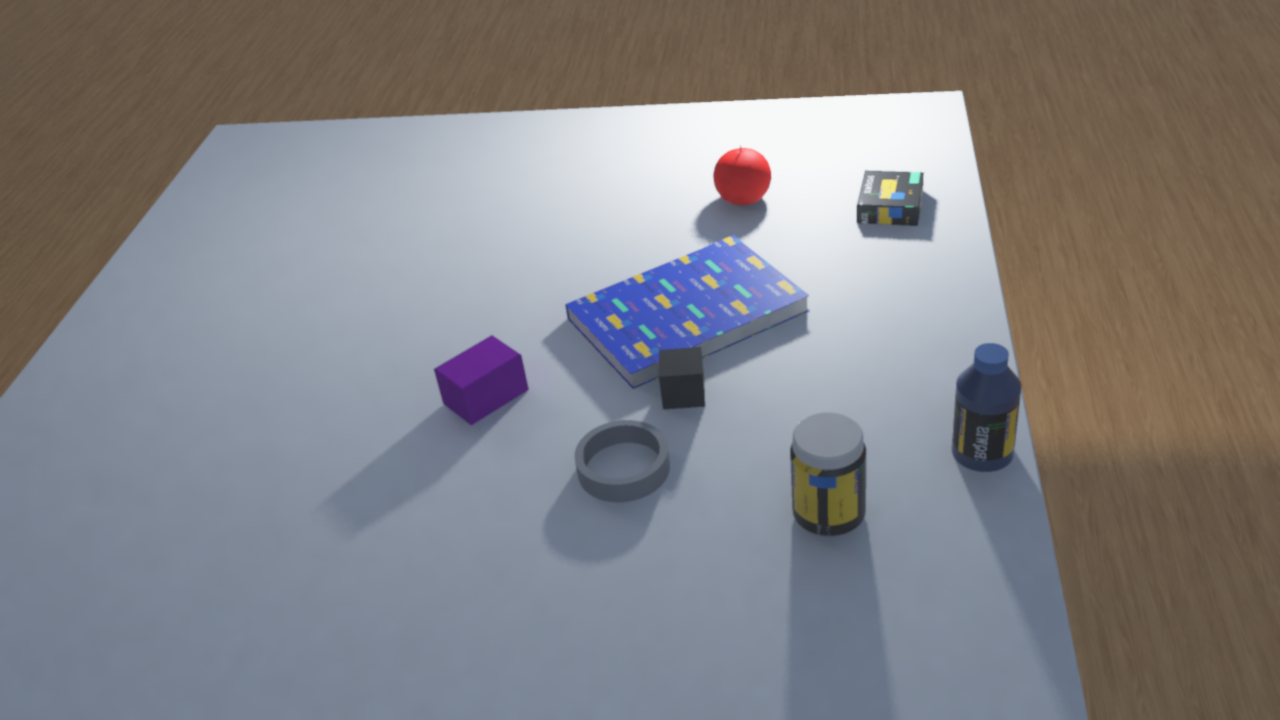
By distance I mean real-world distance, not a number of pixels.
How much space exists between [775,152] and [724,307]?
15.19 inches

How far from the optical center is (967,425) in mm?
1124

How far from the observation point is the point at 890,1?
159.42 inches

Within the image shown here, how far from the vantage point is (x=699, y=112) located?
1.774 m

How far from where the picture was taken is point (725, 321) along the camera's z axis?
52.70 inches

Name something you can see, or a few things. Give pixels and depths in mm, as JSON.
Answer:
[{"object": "jar", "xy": [828, 474], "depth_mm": 1053}, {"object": "book", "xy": [686, 308], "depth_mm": 1365}]

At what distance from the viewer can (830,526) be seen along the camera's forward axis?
1.090 m

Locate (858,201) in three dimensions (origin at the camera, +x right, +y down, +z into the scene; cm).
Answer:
(26.7, -19.4, 149.0)

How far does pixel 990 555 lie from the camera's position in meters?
1.068

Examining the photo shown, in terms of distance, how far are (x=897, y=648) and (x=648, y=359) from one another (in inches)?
17.00

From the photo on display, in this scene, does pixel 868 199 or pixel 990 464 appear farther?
pixel 868 199

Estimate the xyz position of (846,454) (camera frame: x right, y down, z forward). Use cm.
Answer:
(17.7, 8.1, 104.5)

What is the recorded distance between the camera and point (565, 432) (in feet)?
4.120

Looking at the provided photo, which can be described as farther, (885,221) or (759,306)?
(885,221)

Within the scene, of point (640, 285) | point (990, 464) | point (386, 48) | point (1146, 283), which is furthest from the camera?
point (386, 48)

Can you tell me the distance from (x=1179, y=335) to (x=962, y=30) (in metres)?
1.597

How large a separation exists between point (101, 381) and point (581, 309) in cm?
56.4

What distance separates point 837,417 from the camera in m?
1.082
